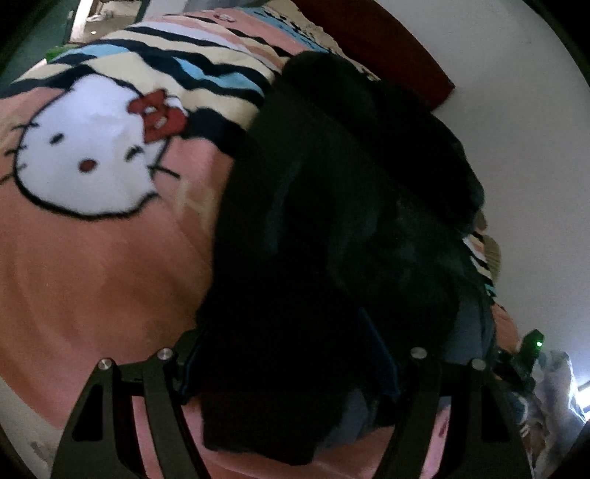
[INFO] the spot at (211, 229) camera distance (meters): 0.114
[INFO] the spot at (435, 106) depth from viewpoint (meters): 1.327
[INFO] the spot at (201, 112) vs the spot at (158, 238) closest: spot at (158, 238)
